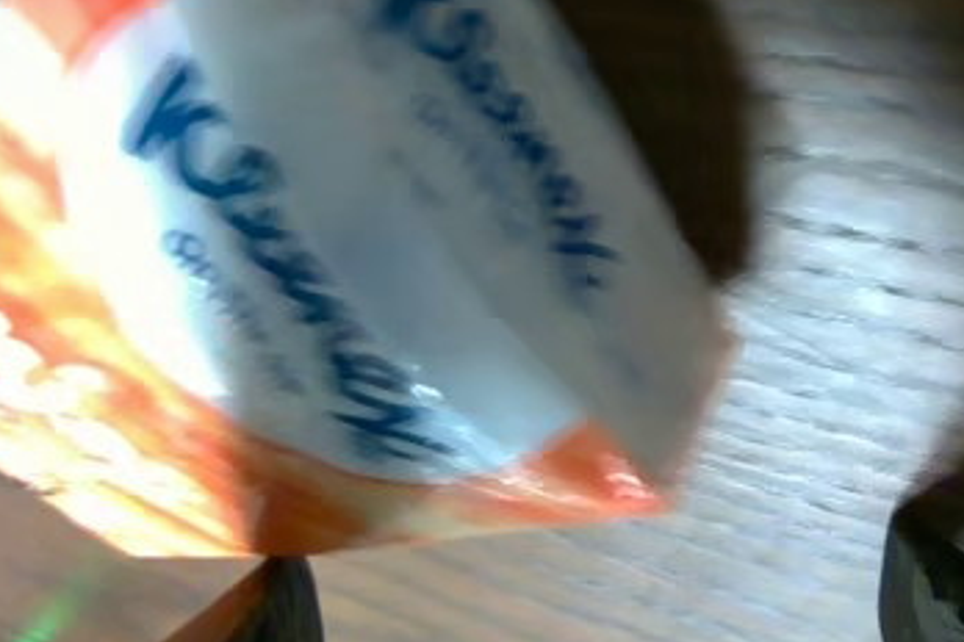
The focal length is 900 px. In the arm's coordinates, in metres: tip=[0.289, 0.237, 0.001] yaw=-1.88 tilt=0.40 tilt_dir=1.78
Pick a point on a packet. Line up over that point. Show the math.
Packet: pixel (234, 239)
Where the gripper would land: (622, 506)
Offset right in the picture ≈ -0.015 m
Offset up in the picture ≈ 0.055 m
Picture right, in the arm's axes = (cos(yaw), sin(yaw)) = (cos(-1.88), sin(-1.88)) = (-0.304, -0.953)
Picture up, in the arm's axes = (-sin(yaw), cos(yaw)) = (0.953, -0.304)
Move = offset right · picture right + offset up · picture up = -0.015 · (-0.304, -0.953) + 0.055 · (0.953, -0.304) = (0.057, -0.002) m
New position = tip + move = (0.289, 0.237) + (0.057, -0.002) = (0.346, 0.235) m
Length of the move = √(0.057² + (-0.002)²) = 0.057 m
Lined up before the move (within 0.02 m)? 0.057 ≥ 0.02, so no
